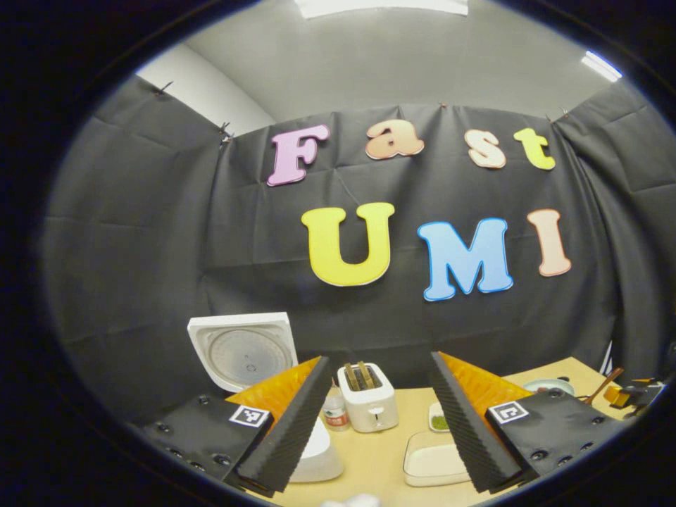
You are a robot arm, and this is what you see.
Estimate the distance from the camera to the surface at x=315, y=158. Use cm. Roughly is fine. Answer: 94
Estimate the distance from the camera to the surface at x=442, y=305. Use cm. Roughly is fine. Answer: 72
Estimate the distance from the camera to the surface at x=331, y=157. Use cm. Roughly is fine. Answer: 92
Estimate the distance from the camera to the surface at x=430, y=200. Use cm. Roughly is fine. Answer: 79
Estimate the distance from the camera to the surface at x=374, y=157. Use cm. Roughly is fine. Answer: 88
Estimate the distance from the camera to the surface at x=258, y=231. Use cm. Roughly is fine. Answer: 94
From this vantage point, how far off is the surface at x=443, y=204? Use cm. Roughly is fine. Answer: 77
